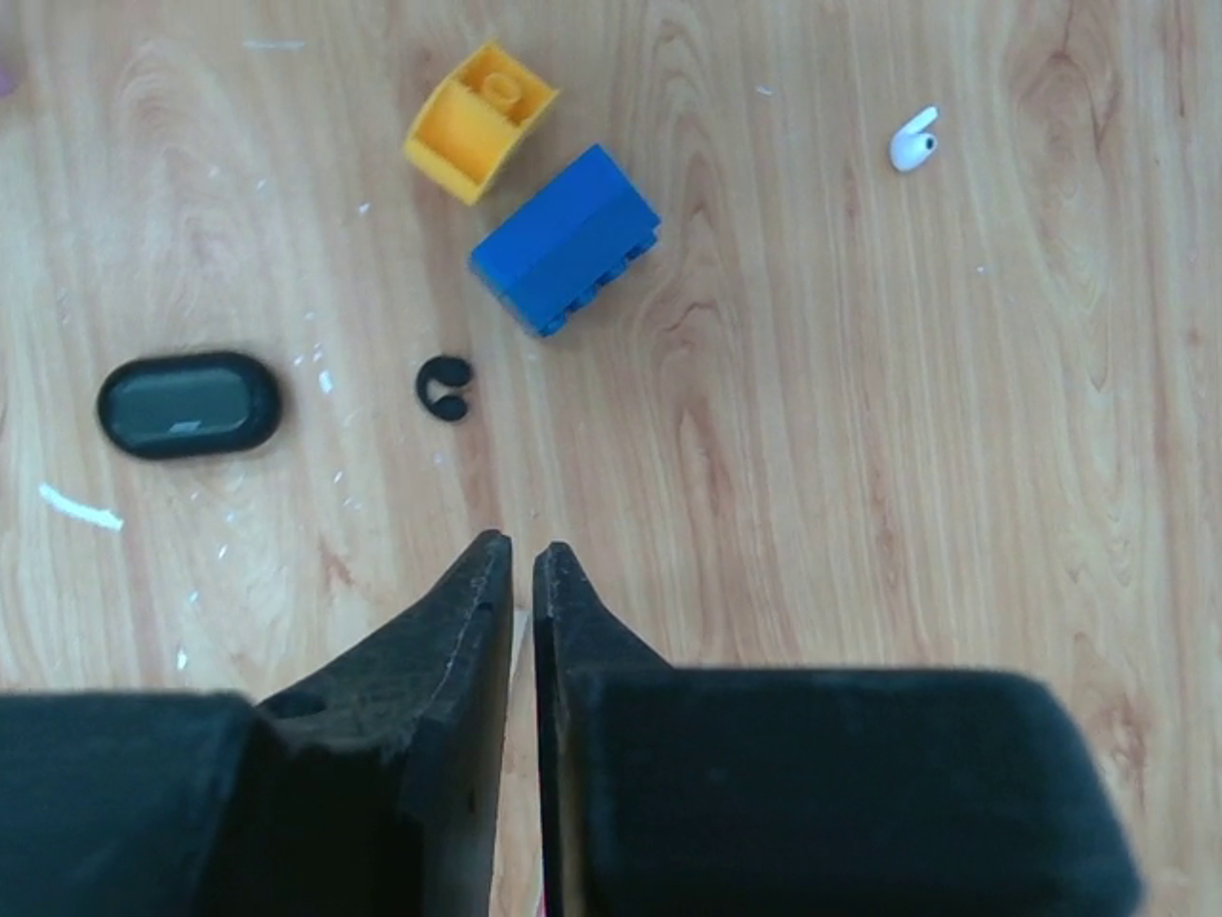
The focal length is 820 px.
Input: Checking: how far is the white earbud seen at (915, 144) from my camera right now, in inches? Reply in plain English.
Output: The camera sees the white earbud seen at (915, 144) at a depth of 13.5 in.
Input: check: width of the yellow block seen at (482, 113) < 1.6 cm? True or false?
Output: false
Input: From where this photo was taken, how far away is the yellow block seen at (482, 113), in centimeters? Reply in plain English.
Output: The yellow block seen at (482, 113) is at a depth of 28.1 cm.
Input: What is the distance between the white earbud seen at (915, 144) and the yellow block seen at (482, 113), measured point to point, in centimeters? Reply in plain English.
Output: In the real scene, the white earbud seen at (915, 144) and the yellow block seen at (482, 113) are separated by 18.8 cm, point to point.
